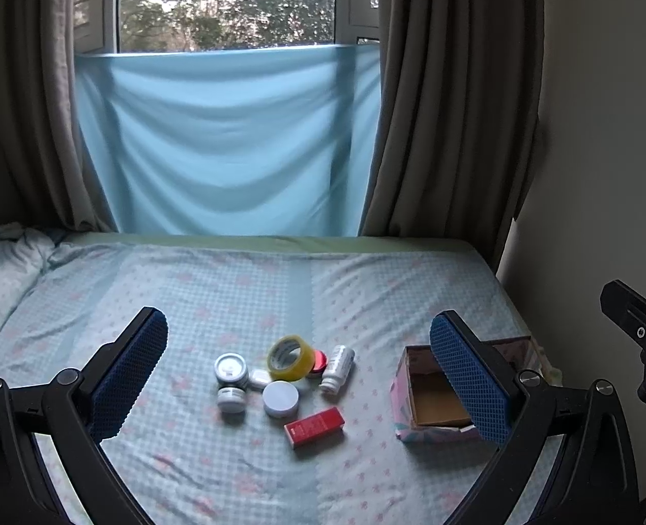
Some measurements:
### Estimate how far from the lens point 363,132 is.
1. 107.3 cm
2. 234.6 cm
1

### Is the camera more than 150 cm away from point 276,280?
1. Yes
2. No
2

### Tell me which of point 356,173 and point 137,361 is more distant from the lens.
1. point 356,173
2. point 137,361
1

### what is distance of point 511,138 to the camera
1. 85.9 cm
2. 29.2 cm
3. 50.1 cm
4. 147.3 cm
1

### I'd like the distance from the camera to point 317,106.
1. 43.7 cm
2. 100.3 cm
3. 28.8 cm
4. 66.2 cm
2

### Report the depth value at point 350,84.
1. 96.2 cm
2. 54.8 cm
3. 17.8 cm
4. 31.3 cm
1

